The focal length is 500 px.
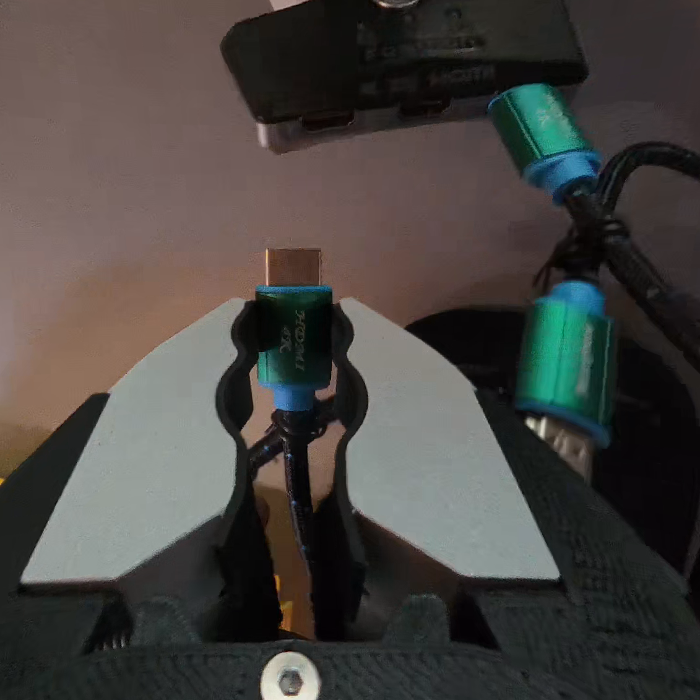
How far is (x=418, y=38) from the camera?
0.14m

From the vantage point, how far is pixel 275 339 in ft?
0.41

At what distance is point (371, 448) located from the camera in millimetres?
82

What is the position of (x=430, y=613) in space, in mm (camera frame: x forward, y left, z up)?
(60, -9, -31)

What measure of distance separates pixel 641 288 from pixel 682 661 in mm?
90

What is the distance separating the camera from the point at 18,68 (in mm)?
294

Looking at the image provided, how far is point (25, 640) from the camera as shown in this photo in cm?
5.3

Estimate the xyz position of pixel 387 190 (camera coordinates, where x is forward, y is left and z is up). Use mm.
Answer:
(229, -14, 73)

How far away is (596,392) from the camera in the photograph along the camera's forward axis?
0.11m

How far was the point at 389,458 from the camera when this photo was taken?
81mm

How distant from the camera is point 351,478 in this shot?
0.08m

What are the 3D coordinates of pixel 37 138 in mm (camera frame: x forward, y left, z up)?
(294, 202, 135)

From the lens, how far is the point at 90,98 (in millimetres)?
278
